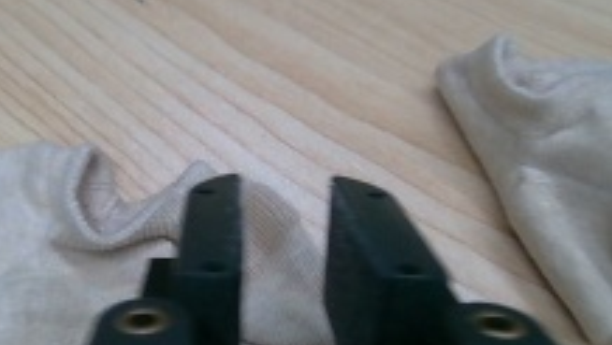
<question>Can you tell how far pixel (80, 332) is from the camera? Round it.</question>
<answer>approximately 12 centimetres</answer>
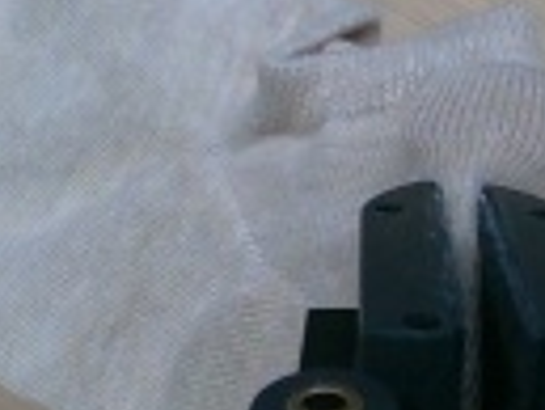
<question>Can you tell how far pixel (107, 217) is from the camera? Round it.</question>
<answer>approximately 13 centimetres</answer>
